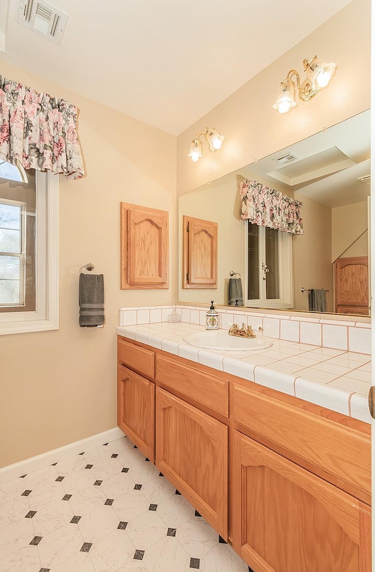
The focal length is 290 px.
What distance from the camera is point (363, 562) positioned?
29.7 inches

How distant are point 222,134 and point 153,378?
1728 mm

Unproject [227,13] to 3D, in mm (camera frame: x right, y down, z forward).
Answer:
(195, -1347, 1411)

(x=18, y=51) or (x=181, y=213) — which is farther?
(x=181, y=213)

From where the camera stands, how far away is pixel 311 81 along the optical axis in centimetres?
143

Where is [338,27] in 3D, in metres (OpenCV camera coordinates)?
(0.72, -1.24, 1.37)

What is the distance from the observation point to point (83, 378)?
2010 millimetres

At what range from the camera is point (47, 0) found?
1325 millimetres

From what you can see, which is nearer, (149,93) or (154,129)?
(149,93)

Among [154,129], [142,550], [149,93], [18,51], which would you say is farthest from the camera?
[154,129]

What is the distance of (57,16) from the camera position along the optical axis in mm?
1409

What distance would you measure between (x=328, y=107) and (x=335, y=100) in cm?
4

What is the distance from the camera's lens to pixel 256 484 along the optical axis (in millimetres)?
1057

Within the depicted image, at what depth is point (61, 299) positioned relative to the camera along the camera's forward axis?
6.27 feet

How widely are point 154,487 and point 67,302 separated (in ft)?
4.13

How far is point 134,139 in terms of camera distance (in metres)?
2.26

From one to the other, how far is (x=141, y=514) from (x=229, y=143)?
2.28m

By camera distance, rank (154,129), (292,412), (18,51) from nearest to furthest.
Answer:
1. (292,412)
2. (18,51)
3. (154,129)

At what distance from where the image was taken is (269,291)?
5.71 ft

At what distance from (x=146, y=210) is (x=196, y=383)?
149 centimetres

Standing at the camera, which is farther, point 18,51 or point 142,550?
point 18,51

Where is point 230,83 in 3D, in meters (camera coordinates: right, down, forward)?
(0.28, -1.33, 1.87)

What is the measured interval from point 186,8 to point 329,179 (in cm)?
109
